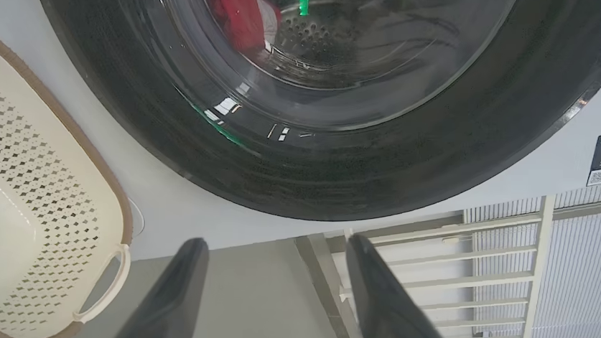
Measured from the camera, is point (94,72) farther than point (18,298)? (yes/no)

No

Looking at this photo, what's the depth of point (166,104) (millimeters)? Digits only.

349

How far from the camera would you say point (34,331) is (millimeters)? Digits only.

354

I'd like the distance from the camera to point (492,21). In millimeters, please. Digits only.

329

